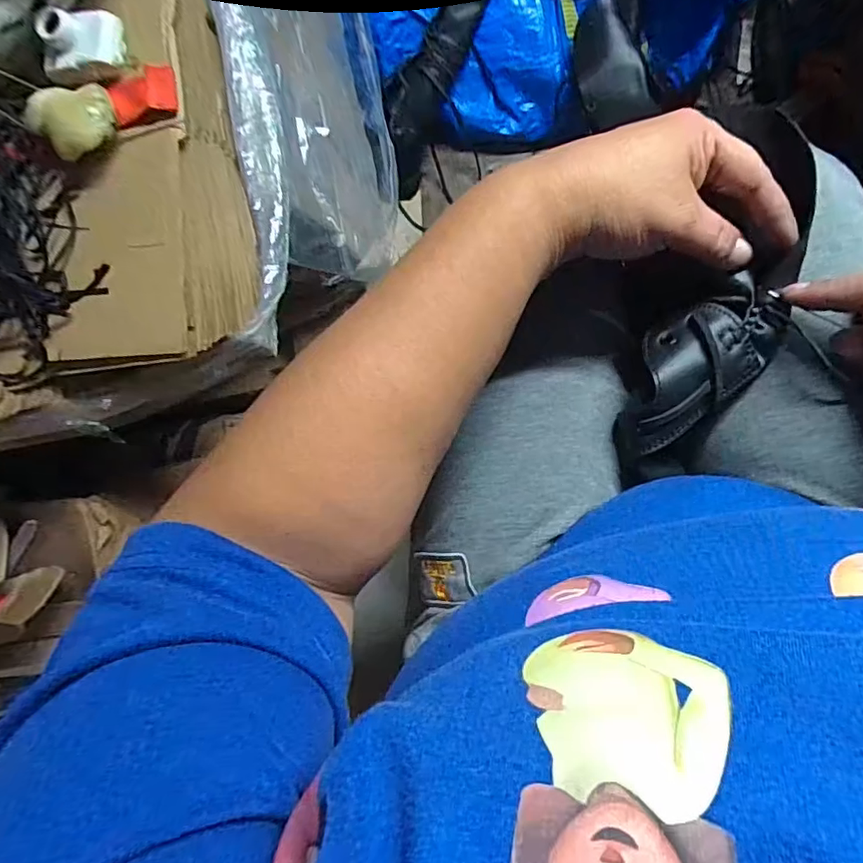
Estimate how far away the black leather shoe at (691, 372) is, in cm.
30.6
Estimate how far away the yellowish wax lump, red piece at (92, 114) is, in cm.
30.1
